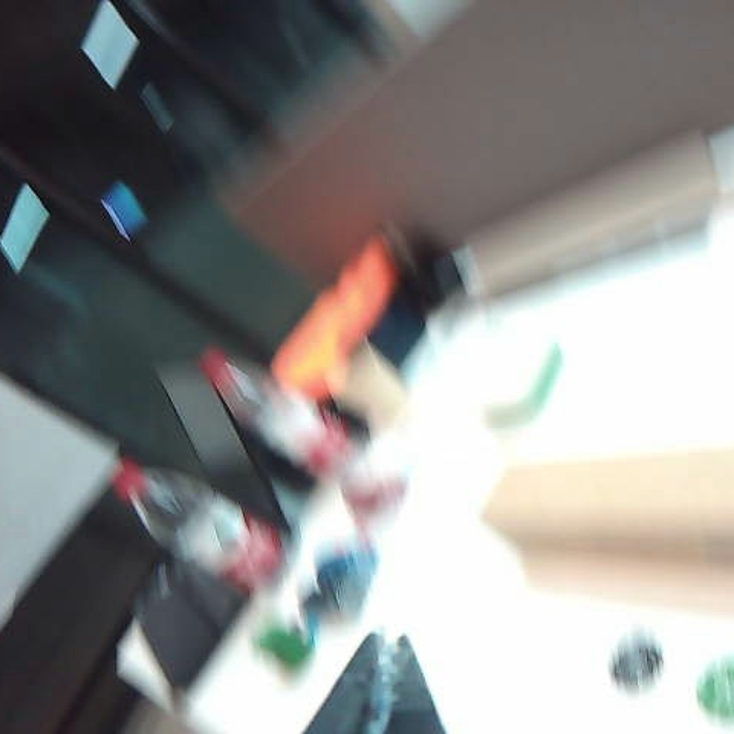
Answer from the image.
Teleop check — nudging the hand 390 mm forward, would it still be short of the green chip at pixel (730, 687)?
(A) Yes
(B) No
(B)
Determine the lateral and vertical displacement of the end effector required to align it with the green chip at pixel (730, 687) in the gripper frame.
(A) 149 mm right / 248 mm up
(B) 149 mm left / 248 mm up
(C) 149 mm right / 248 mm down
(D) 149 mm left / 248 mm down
(C)
